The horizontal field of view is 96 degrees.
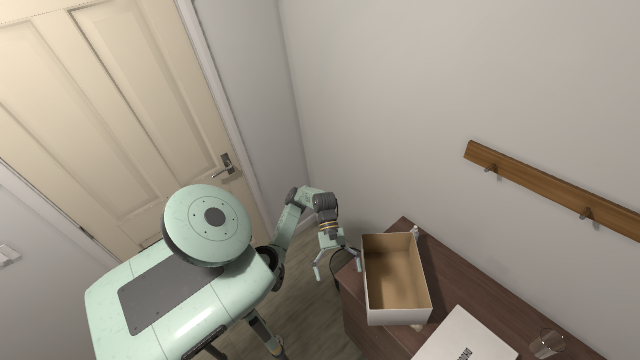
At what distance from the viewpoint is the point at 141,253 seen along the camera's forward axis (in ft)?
2.986

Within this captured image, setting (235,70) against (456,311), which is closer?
(456,311)

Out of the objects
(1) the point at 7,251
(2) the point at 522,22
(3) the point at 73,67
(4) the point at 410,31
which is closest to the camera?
(2) the point at 522,22

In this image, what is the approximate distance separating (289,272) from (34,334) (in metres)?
1.427

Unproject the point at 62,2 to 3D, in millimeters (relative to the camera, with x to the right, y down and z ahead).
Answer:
(-829, -571, 929)

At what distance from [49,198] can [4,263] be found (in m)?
0.326

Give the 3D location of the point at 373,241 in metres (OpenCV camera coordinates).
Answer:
(0.237, 0.273, 1.280)

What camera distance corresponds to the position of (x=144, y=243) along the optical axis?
5.188ft

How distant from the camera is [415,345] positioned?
41.97 inches

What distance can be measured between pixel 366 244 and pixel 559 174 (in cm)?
74.2

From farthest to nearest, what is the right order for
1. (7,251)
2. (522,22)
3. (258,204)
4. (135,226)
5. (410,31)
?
(258,204)
(135,226)
(7,251)
(410,31)
(522,22)

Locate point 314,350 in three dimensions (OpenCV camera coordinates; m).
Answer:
(-0.035, 1.087, 1.839)

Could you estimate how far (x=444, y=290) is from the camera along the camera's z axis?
1.196 metres

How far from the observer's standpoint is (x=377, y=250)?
1.333m

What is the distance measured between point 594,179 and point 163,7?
1501 mm

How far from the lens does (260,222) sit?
2.106 meters

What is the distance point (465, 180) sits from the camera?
105.6 centimetres

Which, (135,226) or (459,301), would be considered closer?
(459,301)

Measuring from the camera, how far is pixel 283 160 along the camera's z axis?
1.935 m

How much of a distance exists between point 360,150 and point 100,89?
1.132 m

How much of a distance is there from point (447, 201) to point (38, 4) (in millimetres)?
1564

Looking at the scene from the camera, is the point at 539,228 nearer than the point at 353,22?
Yes

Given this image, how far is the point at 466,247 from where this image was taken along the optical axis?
4.068 feet
